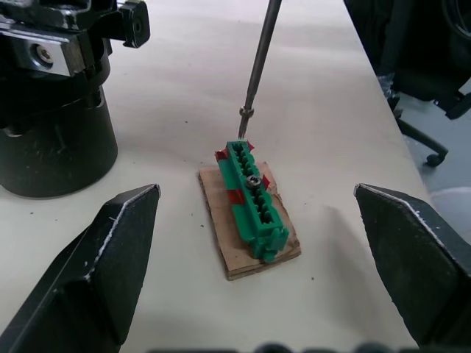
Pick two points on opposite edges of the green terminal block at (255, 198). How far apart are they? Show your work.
Real size ≈ 1.3 cm
Opposite edges: (233, 208), (269, 193)
Size in the image = sqrt((269 - 233)^2 + (208 - 193)^2) = 39 px
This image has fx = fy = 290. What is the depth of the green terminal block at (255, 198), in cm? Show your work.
Depth = focal length * real size / size in the image = 290 * 1.3 / 39 = 9.7 cm
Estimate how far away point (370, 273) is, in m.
0.095
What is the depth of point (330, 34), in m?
0.274
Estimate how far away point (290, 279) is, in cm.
9.3
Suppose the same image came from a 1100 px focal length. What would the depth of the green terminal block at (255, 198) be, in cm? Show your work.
Depth = focal length * real size / size in the image = 1100 * 1.3 / 39 = 36.7 cm
